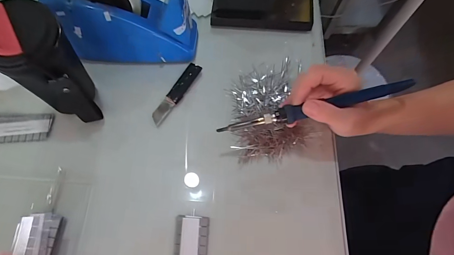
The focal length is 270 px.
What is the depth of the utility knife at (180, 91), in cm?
39.2
